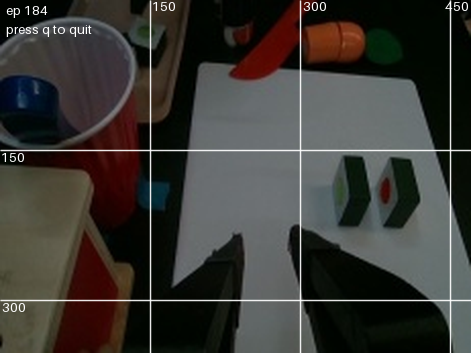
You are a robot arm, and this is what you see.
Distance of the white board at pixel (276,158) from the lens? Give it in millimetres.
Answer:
301 millimetres
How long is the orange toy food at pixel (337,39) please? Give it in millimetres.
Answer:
74 millimetres
